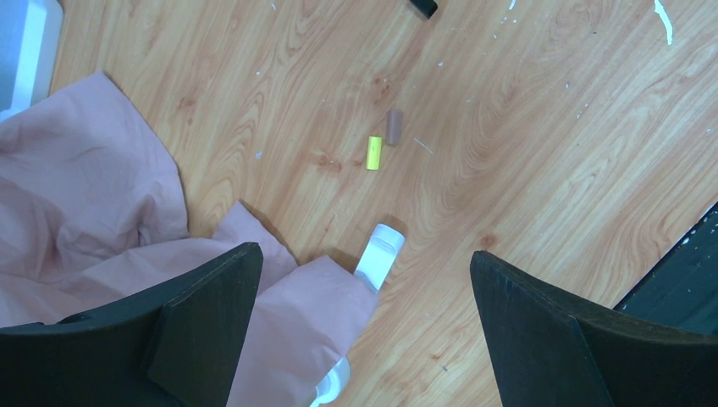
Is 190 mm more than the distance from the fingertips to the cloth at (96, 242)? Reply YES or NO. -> NO
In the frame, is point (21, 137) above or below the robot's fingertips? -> above
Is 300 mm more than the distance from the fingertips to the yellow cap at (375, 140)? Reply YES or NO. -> YES
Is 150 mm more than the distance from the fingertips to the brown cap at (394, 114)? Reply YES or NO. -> NO
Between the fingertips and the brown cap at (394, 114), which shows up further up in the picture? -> the brown cap at (394, 114)
